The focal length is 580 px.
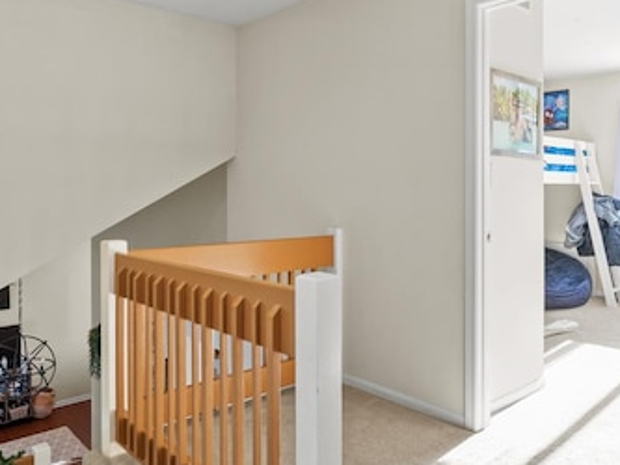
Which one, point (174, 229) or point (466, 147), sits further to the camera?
point (174, 229)

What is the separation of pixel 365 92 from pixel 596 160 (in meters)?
4.20

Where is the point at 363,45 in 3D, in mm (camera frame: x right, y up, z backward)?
(294, 1020, -3099)

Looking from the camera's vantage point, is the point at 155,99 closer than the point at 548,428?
No

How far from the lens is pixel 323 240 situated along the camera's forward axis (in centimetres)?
305

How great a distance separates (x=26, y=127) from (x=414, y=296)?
2302 millimetres

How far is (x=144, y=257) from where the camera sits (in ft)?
6.67

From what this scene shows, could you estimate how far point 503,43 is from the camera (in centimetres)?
282

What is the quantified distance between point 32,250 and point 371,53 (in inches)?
85.4

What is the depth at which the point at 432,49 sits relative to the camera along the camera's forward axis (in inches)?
108

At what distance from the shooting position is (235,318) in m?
1.53

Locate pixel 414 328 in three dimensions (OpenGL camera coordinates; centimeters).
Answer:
(52, -47, -288)

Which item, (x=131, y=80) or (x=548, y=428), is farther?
(x=131, y=80)

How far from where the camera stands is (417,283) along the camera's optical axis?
2852 millimetres

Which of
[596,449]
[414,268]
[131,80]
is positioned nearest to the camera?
[596,449]

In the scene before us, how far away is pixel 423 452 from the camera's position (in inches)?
94.4

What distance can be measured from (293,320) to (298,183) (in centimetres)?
230

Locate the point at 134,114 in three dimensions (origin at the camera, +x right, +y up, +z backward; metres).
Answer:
(-1.10, 0.75, -3.62)

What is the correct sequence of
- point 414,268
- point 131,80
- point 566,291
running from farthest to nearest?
point 566,291 → point 131,80 → point 414,268

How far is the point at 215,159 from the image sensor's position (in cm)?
403

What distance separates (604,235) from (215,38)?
4.37 m

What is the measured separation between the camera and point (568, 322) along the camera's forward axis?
15.4ft

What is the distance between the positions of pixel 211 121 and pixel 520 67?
2.06m
